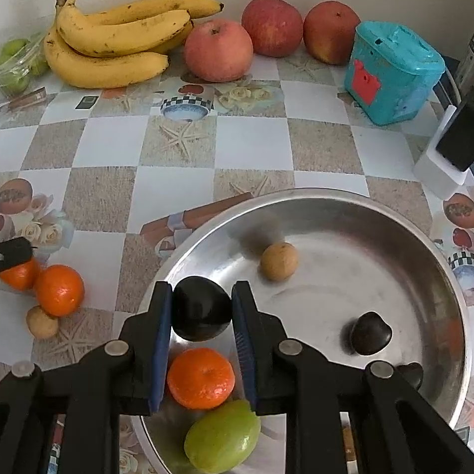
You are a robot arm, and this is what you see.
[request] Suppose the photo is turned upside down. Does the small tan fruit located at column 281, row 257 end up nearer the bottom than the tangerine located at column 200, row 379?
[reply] Yes
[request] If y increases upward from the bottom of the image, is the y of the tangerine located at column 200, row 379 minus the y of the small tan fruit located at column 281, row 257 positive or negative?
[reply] Negative
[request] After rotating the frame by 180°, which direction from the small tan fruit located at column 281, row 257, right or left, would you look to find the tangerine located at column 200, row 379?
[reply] Right
